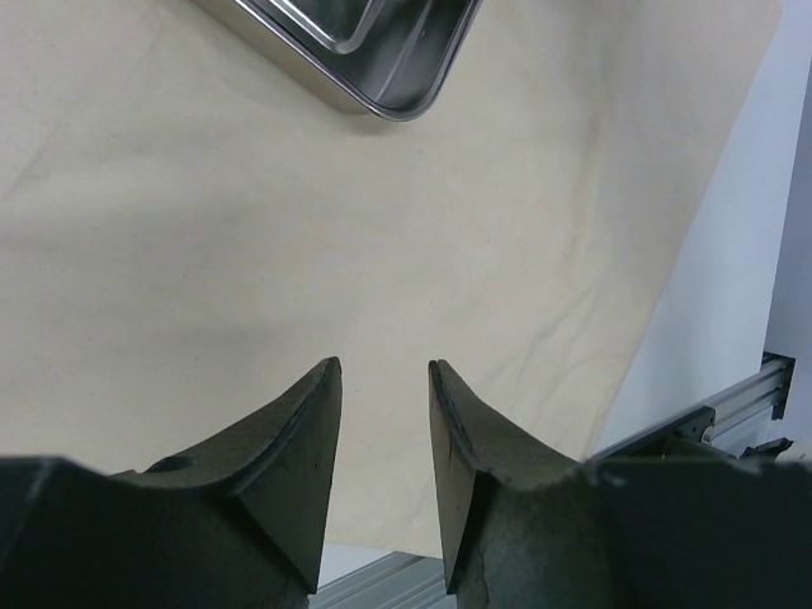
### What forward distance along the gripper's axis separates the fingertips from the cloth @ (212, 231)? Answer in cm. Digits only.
10.0

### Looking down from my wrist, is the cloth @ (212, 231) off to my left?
yes

